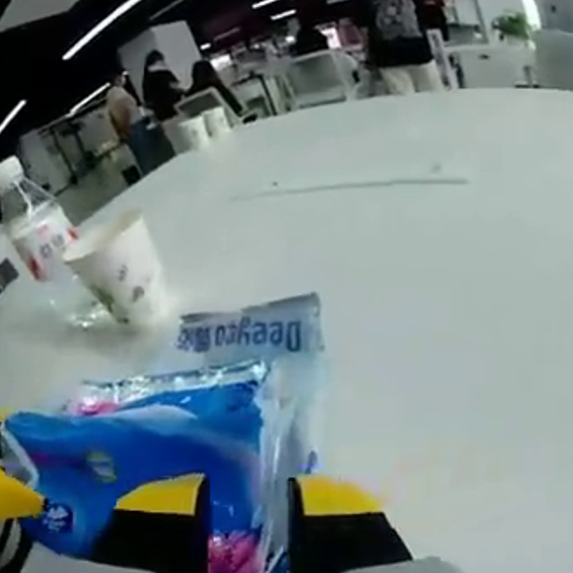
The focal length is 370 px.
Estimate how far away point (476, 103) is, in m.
0.504
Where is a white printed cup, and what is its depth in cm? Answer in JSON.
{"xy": [113, 257], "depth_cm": 24.0}
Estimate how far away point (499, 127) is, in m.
0.376
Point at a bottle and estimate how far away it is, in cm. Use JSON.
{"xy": [40, 231], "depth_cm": 27.4}
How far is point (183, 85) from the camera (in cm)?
289.6
